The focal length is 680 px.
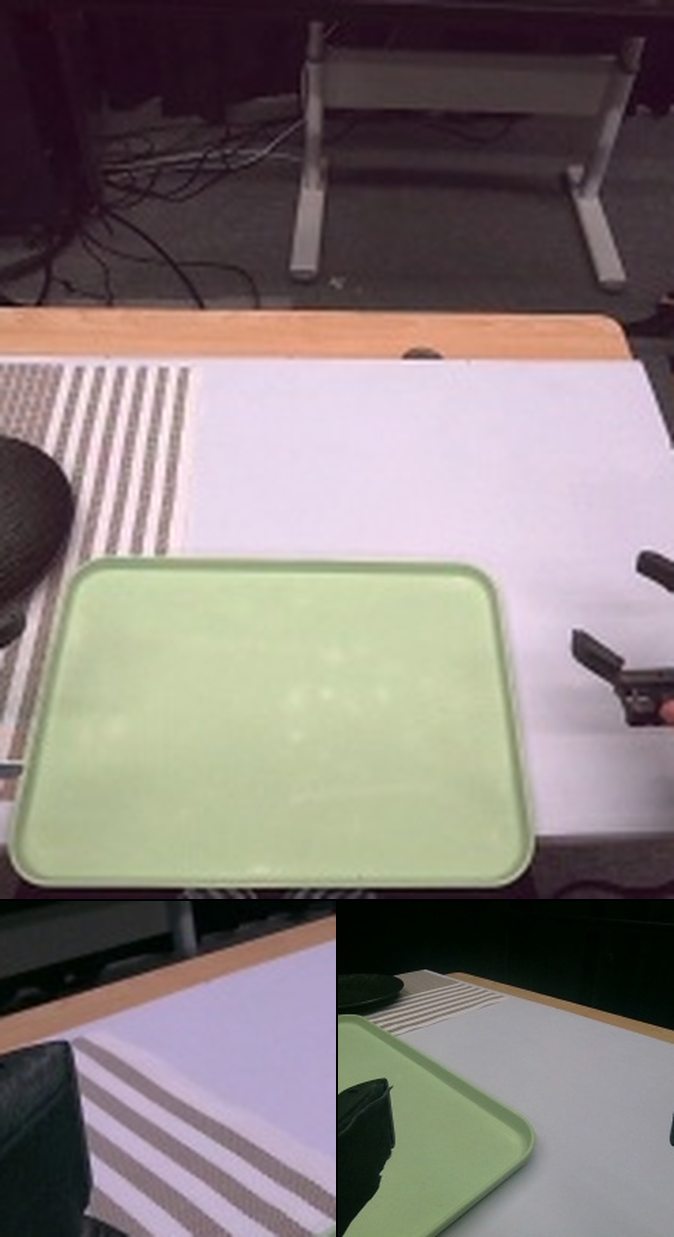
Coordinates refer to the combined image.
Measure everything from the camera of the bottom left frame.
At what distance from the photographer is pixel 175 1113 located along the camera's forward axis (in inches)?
13.62

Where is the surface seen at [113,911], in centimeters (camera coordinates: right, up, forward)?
(-13.1, 41.8, 191.0)

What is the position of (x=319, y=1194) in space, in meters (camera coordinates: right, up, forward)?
(0.062, -0.052, 0.273)

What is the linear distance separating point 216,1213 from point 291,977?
273 mm

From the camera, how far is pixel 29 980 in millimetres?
1956

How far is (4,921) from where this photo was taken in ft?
5.962

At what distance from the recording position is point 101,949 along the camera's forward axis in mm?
1941

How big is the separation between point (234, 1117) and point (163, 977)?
0.230 m

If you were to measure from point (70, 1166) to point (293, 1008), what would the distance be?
0.374 m

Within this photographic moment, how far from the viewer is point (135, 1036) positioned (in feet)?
1.429

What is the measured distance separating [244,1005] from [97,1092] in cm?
13.4

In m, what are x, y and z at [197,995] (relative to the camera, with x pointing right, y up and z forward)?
(0.023, 0.051, 0.486)

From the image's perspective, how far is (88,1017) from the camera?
480 millimetres

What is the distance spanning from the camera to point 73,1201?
0.092 m

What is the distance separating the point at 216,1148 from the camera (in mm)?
315

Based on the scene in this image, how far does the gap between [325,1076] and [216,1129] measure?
0.073 metres

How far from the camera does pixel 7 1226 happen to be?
3.05 inches

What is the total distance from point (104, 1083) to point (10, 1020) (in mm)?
138
